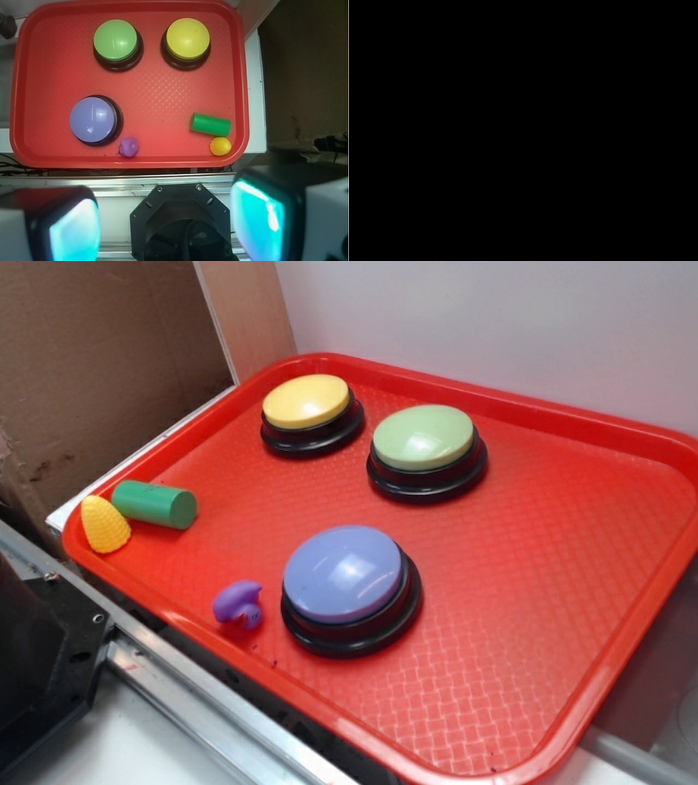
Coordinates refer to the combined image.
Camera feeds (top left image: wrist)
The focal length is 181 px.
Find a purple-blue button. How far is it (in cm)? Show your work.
Pixel: (94, 118)
Edge pixels: (93, 96), (93, 145)
Size in pixels = 145 - 96 = 49 px
Physical size ≈ 7.7 cm
Distance = focal length · physical size / size in pixels = 181 · 7.7 / 49 = 28.4 cm
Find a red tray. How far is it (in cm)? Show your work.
Pixel: (49, 81)
Edge pixels: (13, 84), (246, 84)
Size in pixels = 246 - 13 = 233 px
Physical size ≈ 41.0 cm
Distance = focal length · physical size / size in pixels = 181 · 41.0 / 233 = 31.8 cm
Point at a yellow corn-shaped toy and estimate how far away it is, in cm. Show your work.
Pixel: (220, 146)
Edge pixels: (209, 146), (231, 146)
Size in pixels = 231 - 209 = 22 px
Physical size ≈ 3.5 cm
Distance = focal length · physical size / size in pixels = 181 · 3.5 / 22 = 28.8 cm
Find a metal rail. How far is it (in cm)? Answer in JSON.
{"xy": [135, 182], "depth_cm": 29.8}
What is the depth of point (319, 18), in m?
0.236
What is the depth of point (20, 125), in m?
0.303
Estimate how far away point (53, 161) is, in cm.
29.5
